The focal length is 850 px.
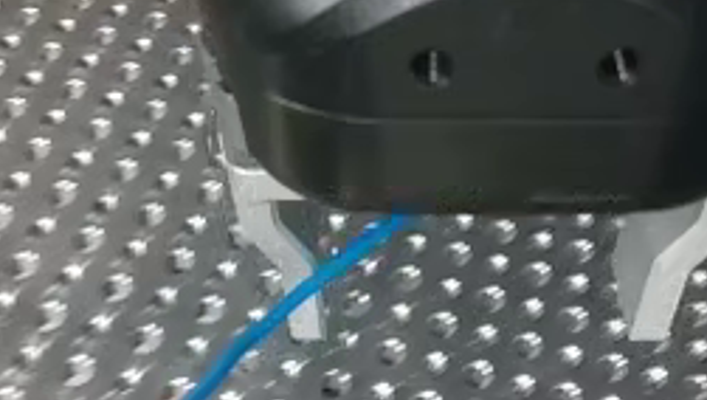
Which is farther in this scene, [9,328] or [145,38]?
[145,38]

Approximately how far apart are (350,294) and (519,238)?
0.06m

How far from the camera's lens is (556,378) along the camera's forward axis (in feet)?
0.85

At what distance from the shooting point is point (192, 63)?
0.32 metres

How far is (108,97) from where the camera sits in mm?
308

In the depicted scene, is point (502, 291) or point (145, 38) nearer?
point (502, 291)

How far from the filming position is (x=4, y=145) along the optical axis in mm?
290

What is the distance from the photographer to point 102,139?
29.6cm

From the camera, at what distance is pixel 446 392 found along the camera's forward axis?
0.25 meters

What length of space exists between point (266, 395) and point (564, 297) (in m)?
0.10

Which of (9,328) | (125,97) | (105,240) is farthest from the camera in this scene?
(125,97)

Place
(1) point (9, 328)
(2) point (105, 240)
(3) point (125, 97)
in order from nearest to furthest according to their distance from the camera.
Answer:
(1) point (9, 328) → (2) point (105, 240) → (3) point (125, 97)

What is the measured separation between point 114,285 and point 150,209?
0.100ft

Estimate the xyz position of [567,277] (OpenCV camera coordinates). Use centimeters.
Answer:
(7.2, 2.6, 28.4)

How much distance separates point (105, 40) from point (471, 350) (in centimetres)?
17.7

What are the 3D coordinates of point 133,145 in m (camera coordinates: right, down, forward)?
(-0.074, -0.018, 0.300)

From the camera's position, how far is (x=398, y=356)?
0.26 meters

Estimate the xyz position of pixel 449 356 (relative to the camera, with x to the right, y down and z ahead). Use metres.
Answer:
(0.030, 0.048, 0.260)

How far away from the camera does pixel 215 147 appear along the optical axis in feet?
0.98

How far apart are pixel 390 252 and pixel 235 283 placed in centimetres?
5.1

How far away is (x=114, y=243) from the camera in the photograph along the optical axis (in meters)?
0.27

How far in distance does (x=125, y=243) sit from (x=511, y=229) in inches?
5.00

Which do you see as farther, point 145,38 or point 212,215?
point 145,38
